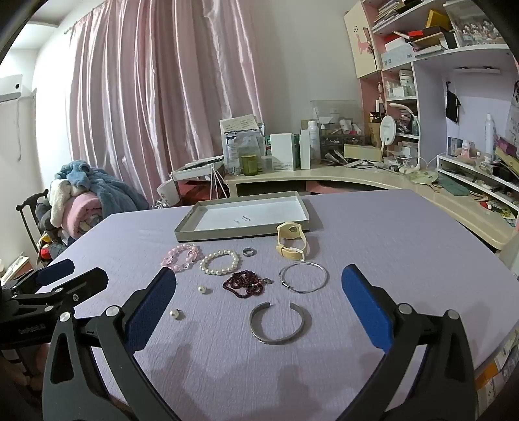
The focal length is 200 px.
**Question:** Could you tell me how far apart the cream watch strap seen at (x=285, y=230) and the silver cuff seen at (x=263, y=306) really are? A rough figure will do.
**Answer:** 17 cm

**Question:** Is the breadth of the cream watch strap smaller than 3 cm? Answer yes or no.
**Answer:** no

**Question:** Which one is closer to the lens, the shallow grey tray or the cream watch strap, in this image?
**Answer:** the cream watch strap

